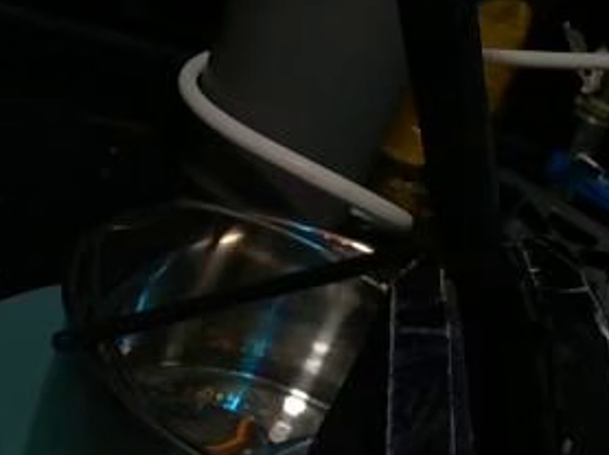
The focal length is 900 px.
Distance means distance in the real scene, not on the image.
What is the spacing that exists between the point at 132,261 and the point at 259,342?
53 millimetres

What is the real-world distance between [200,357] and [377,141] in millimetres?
272

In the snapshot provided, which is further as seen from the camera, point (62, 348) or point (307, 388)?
point (307, 388)

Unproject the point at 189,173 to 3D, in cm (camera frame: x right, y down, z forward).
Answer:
(-6.4, -3.1, 51.6)

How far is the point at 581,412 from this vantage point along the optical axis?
73 millimetres

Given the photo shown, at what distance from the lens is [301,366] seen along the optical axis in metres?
0.280

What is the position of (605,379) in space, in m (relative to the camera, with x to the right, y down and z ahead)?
(0.026, 0.013, 0.076)

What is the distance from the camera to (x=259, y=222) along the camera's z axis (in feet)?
0.925

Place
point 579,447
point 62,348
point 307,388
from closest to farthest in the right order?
point 579,447 → point 62,348 → point 307,388

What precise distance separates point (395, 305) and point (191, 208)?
18.3 cm

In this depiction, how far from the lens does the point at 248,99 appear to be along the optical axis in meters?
0.489

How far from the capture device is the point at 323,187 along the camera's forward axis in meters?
0.459

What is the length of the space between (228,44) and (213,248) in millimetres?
242

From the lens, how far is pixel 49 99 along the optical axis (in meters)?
0.533

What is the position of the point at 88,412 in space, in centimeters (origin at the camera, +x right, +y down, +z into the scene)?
(-4.9, 4.3, 21.8)

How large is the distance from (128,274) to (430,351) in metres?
0.170

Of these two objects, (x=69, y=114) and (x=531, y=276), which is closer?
(x=531, y=276)

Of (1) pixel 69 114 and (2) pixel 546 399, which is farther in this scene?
(1) pixel 69 114

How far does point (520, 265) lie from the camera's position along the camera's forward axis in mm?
92

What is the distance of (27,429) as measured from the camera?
27.8 centimetres

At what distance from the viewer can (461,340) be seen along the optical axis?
0.084m

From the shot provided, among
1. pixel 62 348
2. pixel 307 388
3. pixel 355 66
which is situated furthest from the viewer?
pixel 355 66

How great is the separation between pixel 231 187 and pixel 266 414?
246 millimetres
